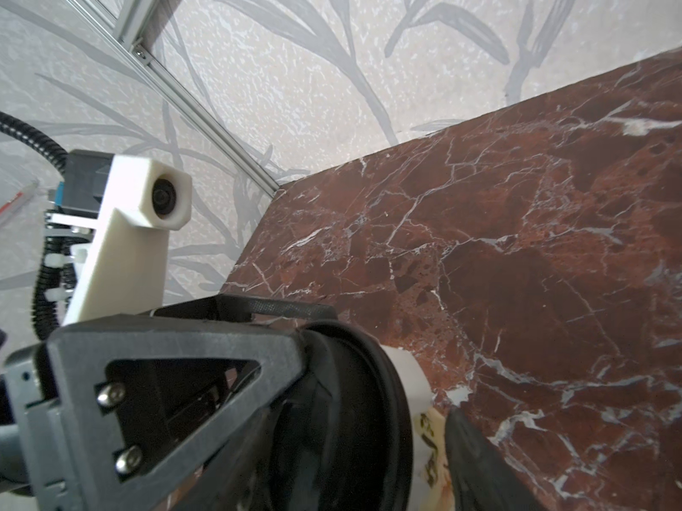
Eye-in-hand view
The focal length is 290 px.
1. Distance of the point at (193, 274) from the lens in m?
I'd estimate 0.680m.
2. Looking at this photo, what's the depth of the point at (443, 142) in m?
It's about 0.438m away.
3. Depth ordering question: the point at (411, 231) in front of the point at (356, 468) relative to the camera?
No.
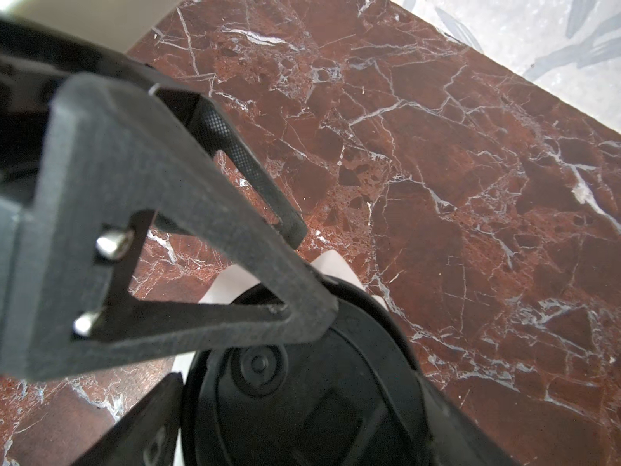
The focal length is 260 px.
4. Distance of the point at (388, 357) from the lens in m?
I'd estimate 0.089m.
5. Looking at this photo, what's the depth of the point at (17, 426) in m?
It's about 0.230m away.
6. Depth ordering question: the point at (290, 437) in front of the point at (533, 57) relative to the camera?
Yes.
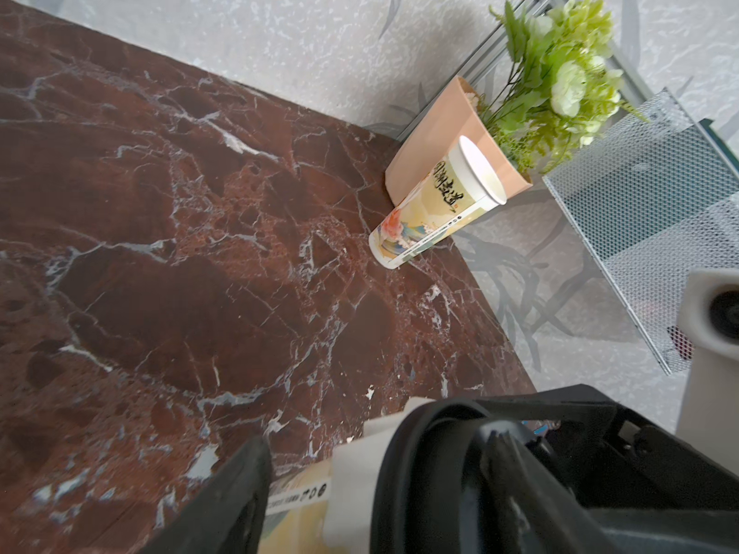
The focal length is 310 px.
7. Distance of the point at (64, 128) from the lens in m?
I'd estimate 0.238m.
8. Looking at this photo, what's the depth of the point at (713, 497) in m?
It's about 0.113m away.
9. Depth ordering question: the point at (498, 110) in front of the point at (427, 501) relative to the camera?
No.
